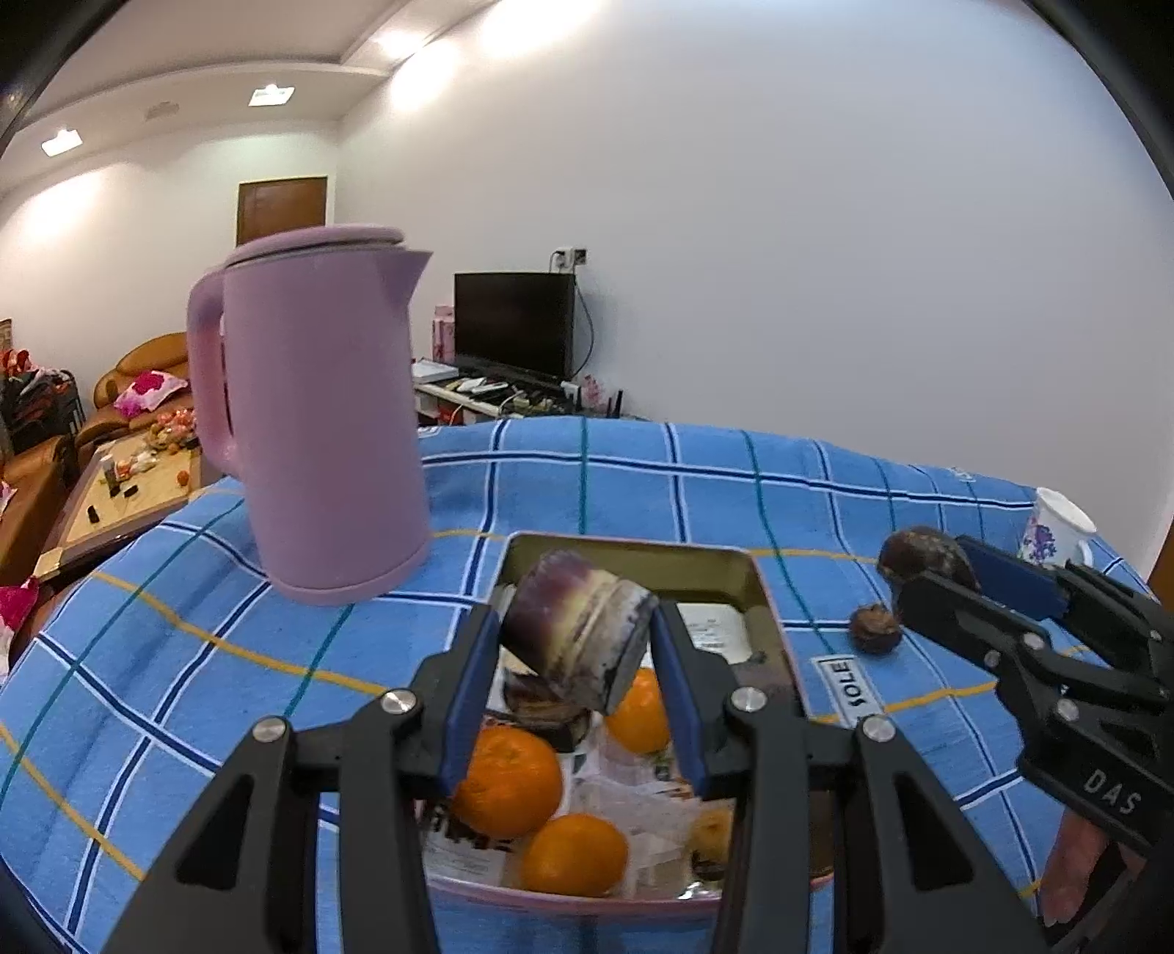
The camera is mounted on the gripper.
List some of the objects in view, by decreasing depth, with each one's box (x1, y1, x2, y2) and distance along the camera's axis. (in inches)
1. brown wooden door: [237, 177, 327, 245], 100.4 in
2. black television: [455, 272, 575, 381], 72.6 in
3. pink electric kettle: [187, 226, 431, 604], 7.5 in
4. orange tangerine: [605, 669, 671, 755], 6.9 in
5. orange tangerine: [451, 726, 563, 840], 5.3 in
6. orange tangerine: [521, 814, 628, 897], 4.5 in

